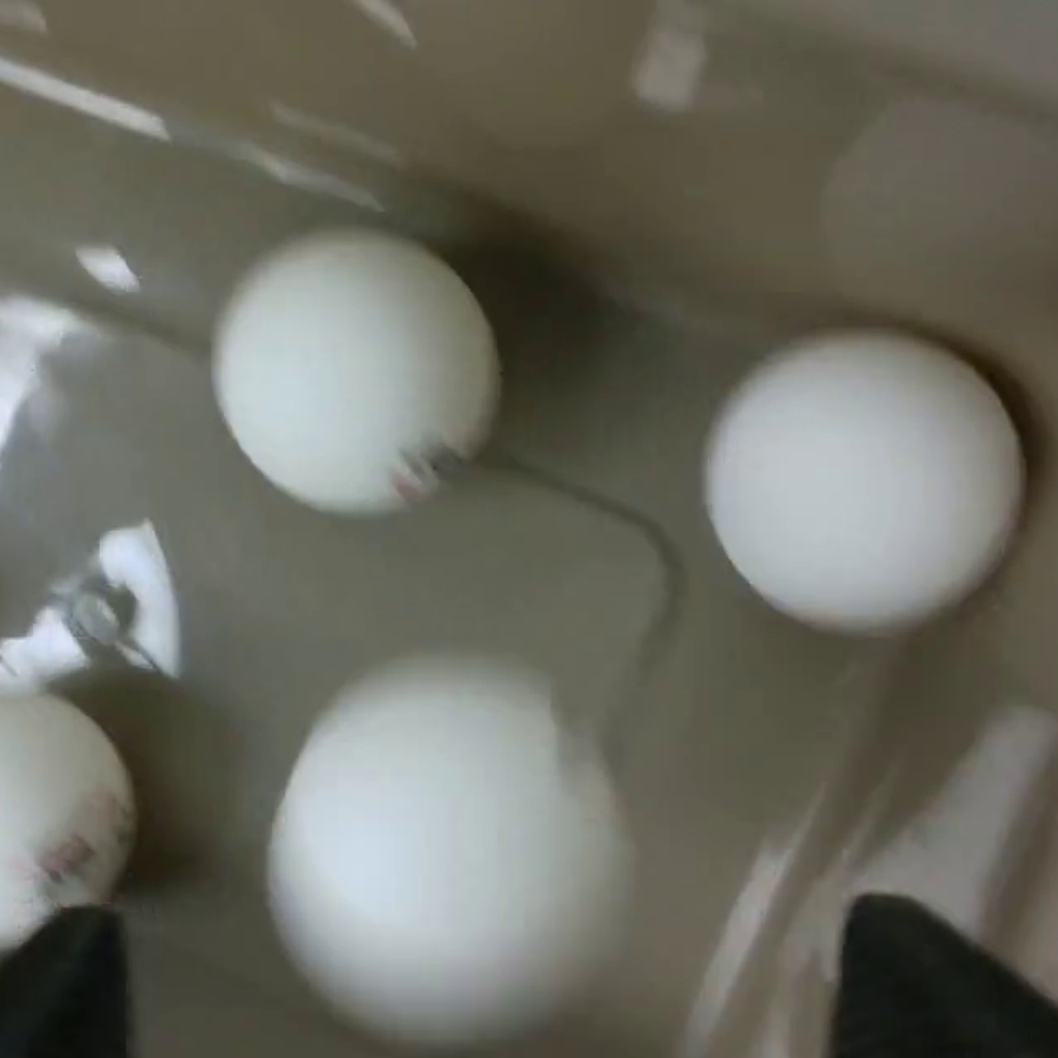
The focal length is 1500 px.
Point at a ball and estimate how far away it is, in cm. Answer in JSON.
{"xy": [359, 370], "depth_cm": 20.1}
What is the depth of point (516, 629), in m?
0.24
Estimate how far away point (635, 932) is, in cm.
24.5
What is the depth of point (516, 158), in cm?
21.0
